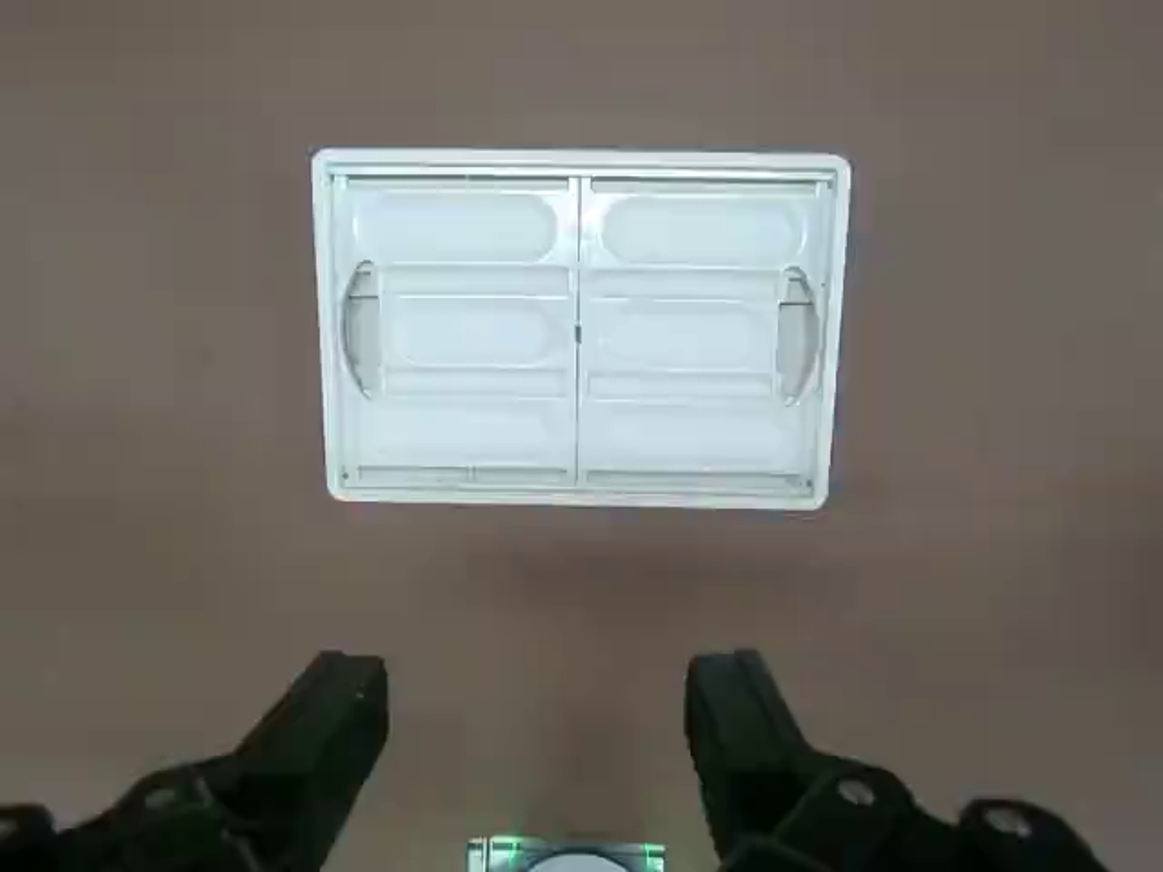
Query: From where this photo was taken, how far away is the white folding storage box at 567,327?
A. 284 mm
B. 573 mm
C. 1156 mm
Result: B
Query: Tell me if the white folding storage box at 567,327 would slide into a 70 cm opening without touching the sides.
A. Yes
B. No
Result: A
